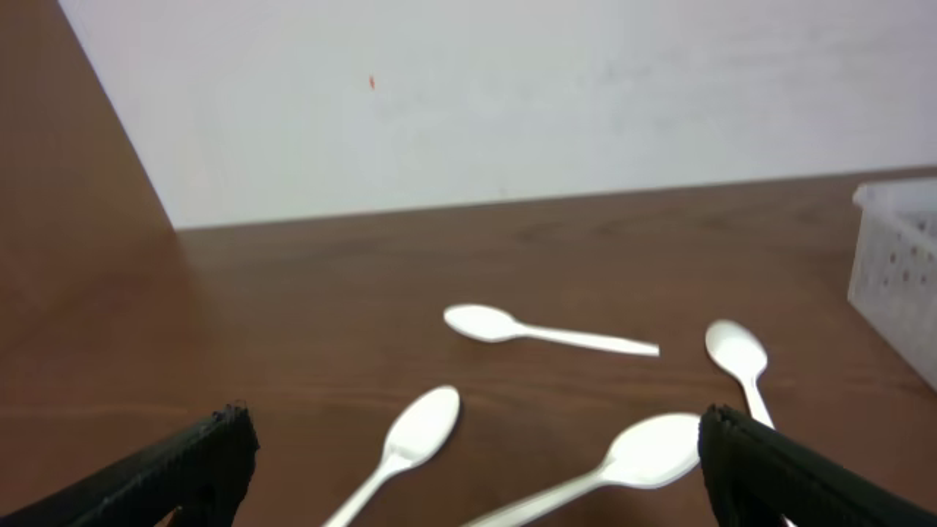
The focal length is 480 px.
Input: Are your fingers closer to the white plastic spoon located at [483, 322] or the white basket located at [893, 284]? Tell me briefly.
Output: Pretty sure it's the white plastic spoon.
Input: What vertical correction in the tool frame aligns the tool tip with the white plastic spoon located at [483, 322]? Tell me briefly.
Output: Go 14.2 cm down.
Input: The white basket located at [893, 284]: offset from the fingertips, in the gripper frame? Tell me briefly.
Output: Shift 27.2 cm right, 7.3 cm down and 19.7 cm forward.
